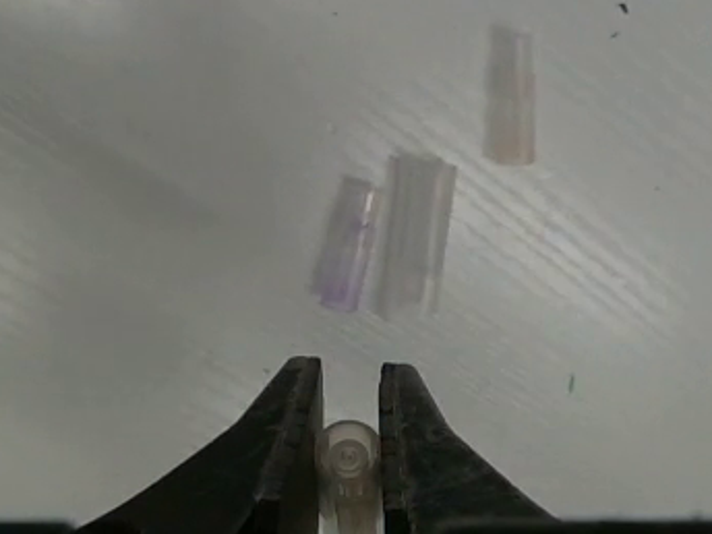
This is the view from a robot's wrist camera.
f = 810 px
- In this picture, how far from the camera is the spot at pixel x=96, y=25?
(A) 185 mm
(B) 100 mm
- (A)
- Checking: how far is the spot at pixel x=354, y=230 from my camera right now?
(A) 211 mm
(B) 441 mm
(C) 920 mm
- (A)
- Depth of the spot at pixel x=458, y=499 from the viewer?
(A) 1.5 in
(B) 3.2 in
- (B)
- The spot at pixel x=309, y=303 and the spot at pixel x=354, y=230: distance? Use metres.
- 0.022 m
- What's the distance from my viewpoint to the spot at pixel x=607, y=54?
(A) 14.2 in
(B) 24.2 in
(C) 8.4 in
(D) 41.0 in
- (C)
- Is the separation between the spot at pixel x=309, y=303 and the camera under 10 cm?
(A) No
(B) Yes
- (A)
